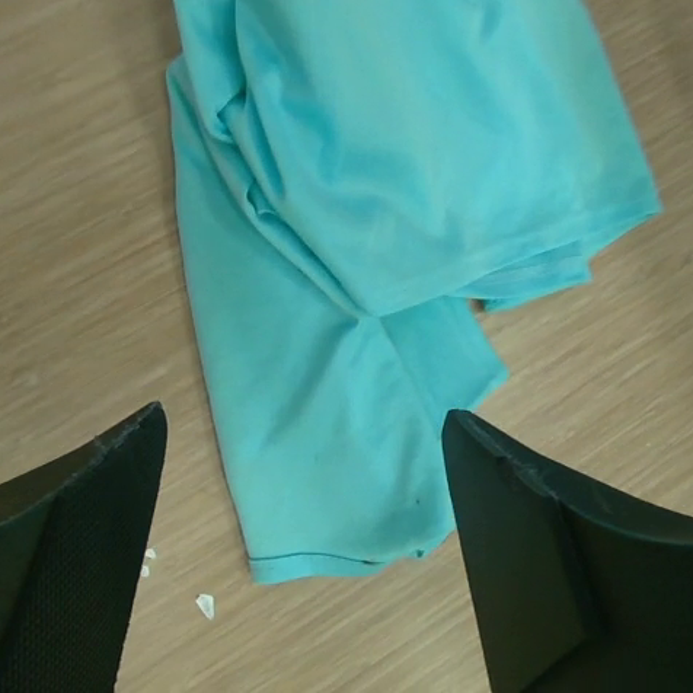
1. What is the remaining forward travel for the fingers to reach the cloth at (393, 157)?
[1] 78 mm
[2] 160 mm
[2]
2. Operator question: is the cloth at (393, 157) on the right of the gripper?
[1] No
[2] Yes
[2]
